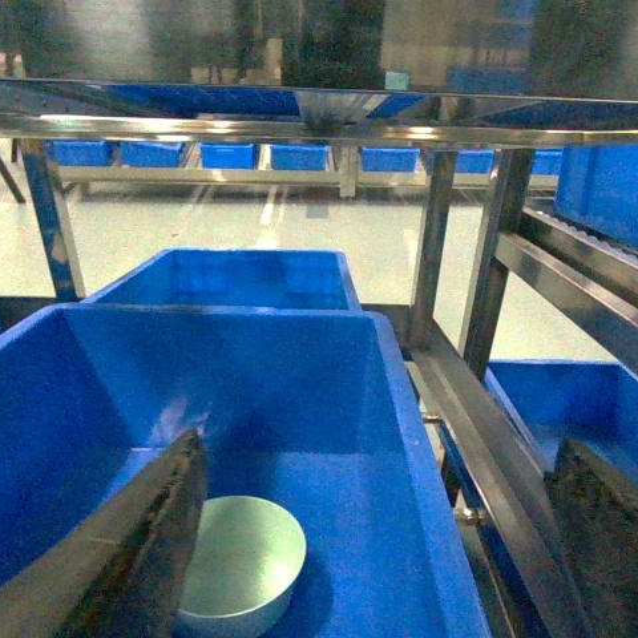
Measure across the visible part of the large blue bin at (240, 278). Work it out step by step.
Real size ≈ 31.9 cm
Endpoints: (123, 277), (350, 280)
Size in pixels = √((350 - 123)² + (280 - 277)²) = 227 px
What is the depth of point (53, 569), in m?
0.066
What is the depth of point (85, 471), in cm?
55.7
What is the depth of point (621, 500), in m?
0.079
